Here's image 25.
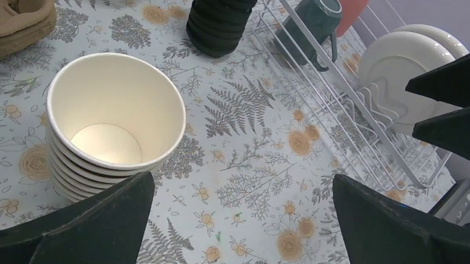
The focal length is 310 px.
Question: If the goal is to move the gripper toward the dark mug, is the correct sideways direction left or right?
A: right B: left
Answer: A

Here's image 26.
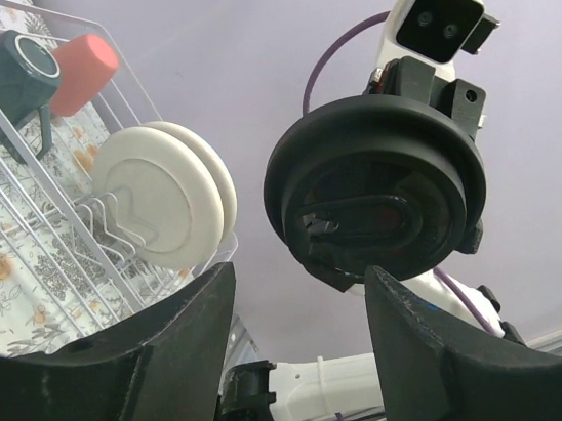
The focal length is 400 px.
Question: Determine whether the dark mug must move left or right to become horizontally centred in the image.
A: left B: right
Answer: B

